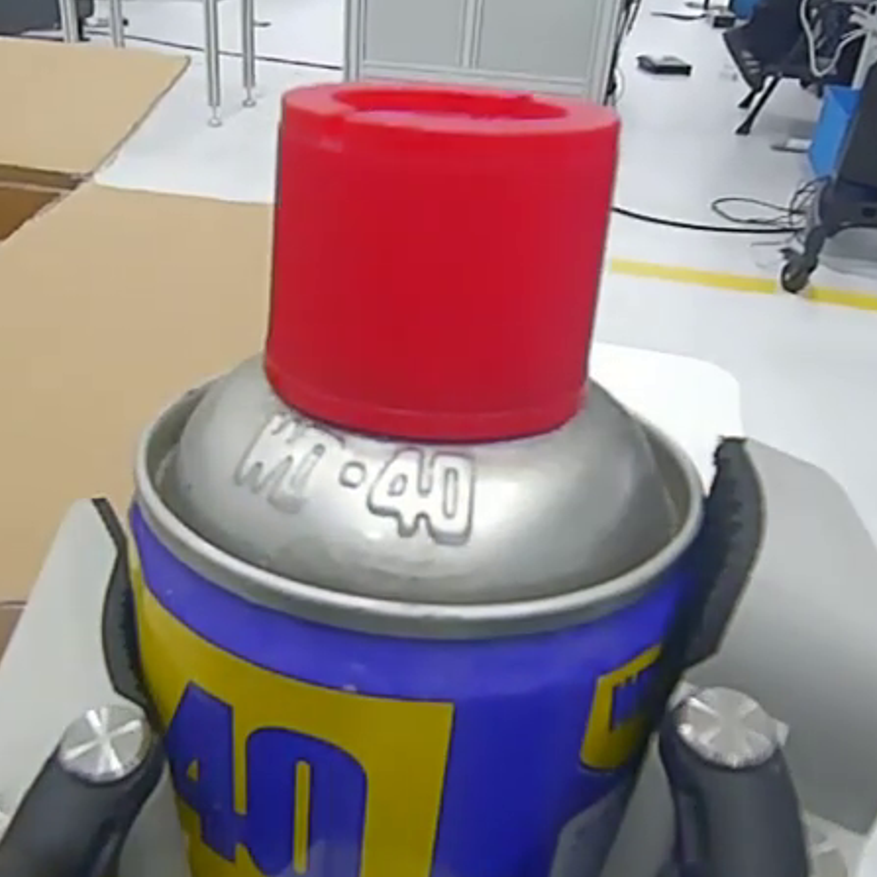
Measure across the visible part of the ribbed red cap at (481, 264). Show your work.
True size: about 3.1 cm
Opposite edges: (276, 252), (599, 272)
Size in pixels = sqrt((599 - 276)^2 + (272 - 252)^2) = 324 px
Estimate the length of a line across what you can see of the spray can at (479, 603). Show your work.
True size: about 5.5 cm
Opposite edges: (138, 603), (679, 603)
Size in pixels = 679 - 138 = 541 px
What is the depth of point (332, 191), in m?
0.083
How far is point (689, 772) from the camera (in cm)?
8.2
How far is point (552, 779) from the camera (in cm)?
9.2
